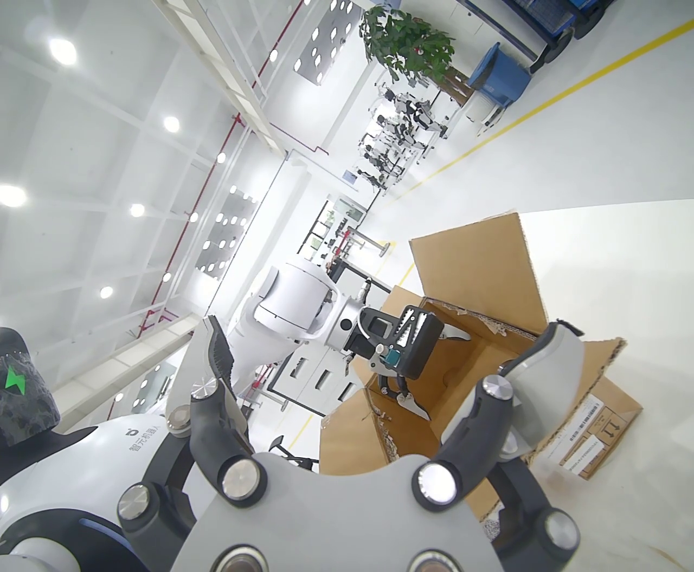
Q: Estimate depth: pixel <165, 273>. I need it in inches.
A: 170.7
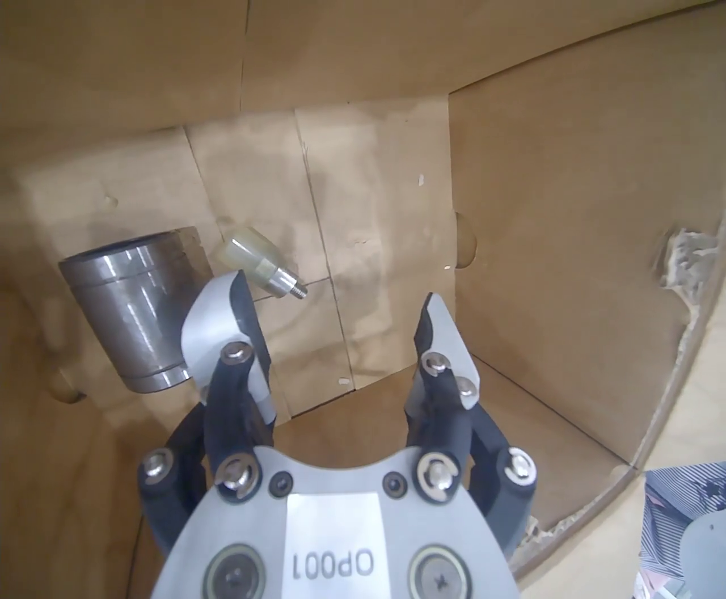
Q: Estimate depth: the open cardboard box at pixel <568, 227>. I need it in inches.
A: 5.6
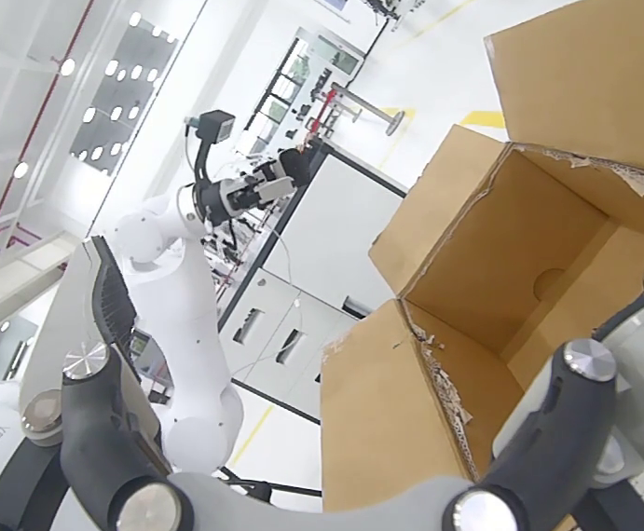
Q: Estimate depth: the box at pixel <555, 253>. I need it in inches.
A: 21.0
